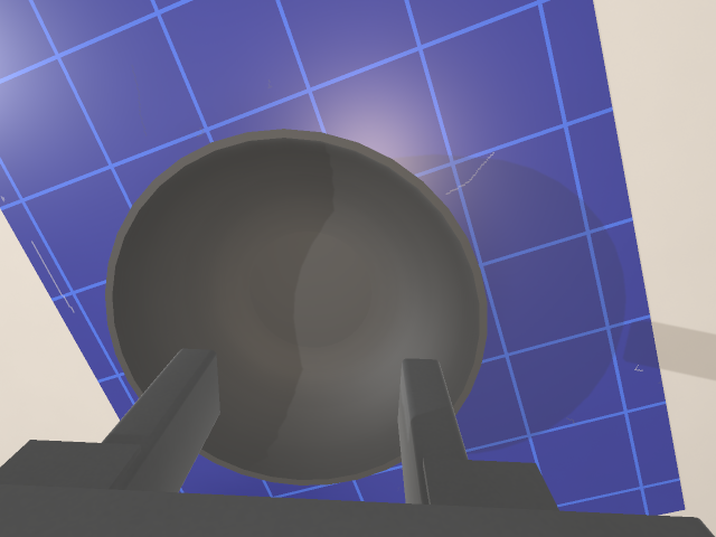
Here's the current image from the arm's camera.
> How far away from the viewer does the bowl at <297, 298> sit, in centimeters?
22.4 centimeters.
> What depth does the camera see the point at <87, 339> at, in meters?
0.242 meters.
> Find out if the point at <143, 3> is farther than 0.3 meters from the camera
No.
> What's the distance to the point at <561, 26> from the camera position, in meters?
0.186 meters.
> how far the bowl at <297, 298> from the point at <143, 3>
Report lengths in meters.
0.145 meters.
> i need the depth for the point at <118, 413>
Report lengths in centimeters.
25.5 centimeters.
